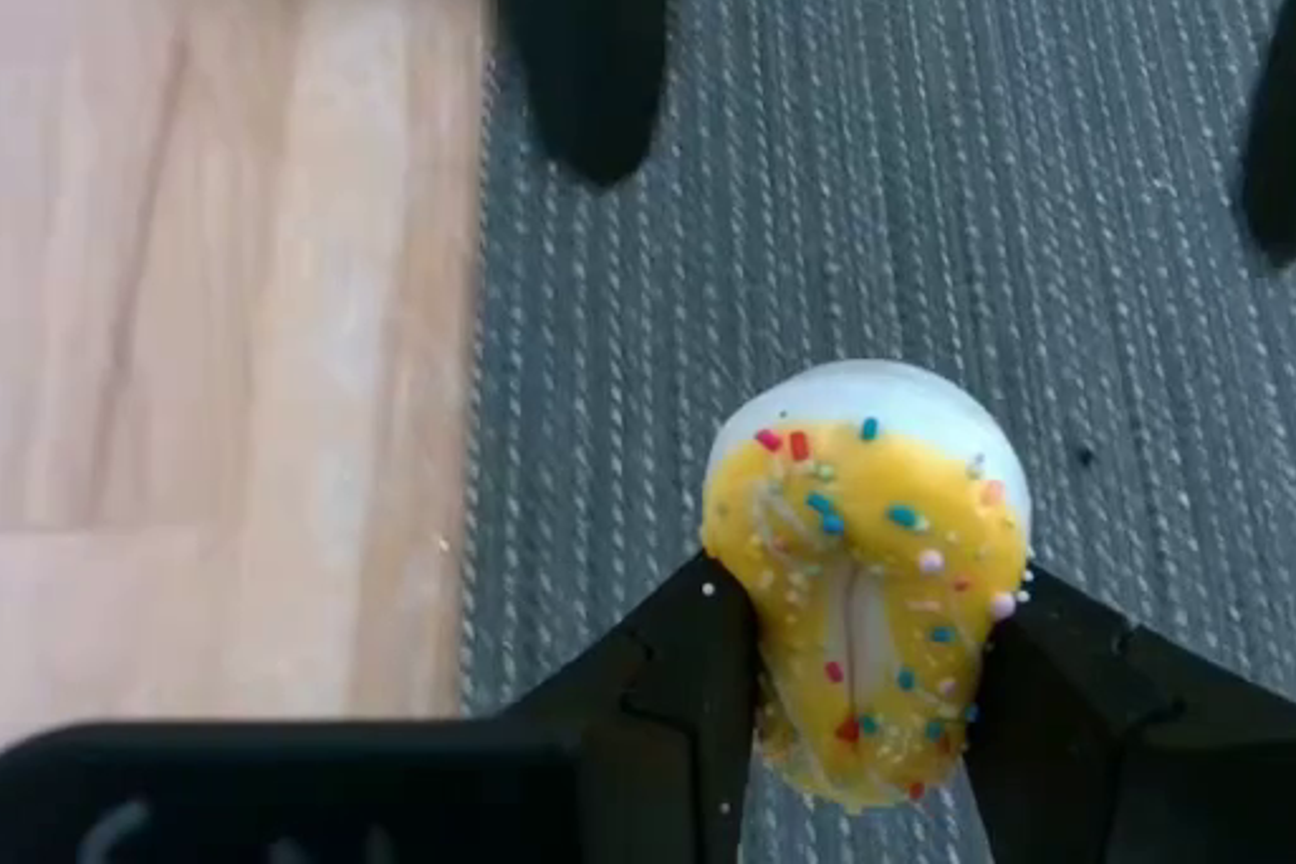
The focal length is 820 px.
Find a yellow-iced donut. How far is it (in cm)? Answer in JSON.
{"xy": [860, 521], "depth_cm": 7.3}
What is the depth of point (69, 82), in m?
0.176
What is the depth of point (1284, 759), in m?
0.043
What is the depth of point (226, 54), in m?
0.183
